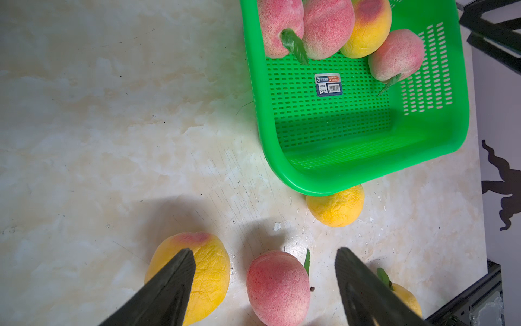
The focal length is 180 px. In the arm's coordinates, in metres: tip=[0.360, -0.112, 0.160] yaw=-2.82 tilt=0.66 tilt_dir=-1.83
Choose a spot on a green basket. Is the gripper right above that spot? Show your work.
Green basket: pixel (335, 141)
Where the gripper would land: (216, 208)
Error right in the image ~ 0.189 m
Error up in the image ~ 0.088 m
Image right, in the arm's axes = (cos(yaw), sin(yaw)) = (cos(-2.82), sin(-2.82)) = (-0.949, -0.316)
Image up, in the arm's axes = (-sin(yaw), cos(yaw)) = (0.316, -0.949)
Move = error right * image right + error up * image up = 0.189 * (-0.949, -0.316) + 0.088 * (0.316, -0.949) = (-0.152, -0.143) m
Target = tip + move = (0.360, -0.112) + (-0.152, -0.143) = (0.208, -0.255) m
Length of the move = sqrt((-0.152)**2 + (-0.143)**2) = 0.209 m
Lined up (within 0.02 m)? 0.209 >= 0.02, so no
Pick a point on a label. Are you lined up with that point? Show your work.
Label: pixel (328, 82)
Where the gripper would land: (216, 208)
Error right in the image ~ 0.175 m
Error up in the image ~ 0.178 m
Image right, in the arm's axes = (cos(yaw), sin(yaw)) = (cos(-2.82), sin(-2.82)) = (-0.949, -0.316)
Image up, in the arm's axes = (-sin(yaw), cos(yaw)) = (0.316, -0.949)
Move = error right * image right + error up * image up = 0.175 * (-0.949, -0.316) + 0.178 * (0.316, -0.949) = (-0.110, -0.224) m
Target = tip + move = (0.360, -0.112) + (-0.110, -0.224) = (0.250, -0.336) m
Length of the move = sqrt((-0.110)**2 + (-0.224)**2) = 0.250 m
Lined up (within 0.02 m)? 0.250 >= 0.02, so no
